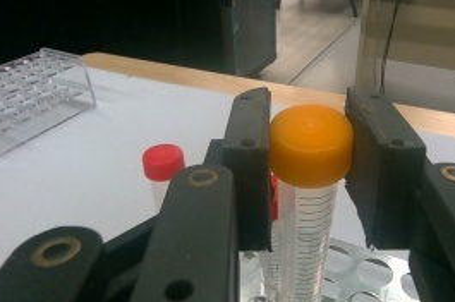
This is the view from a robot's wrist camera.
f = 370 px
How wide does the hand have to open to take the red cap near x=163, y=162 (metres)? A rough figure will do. Roughly 0.02 metres.
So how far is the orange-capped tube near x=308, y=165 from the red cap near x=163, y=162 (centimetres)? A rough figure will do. Roughly 12 centimetres.
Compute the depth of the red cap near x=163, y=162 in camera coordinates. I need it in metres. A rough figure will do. Roughly 0.19 metres.
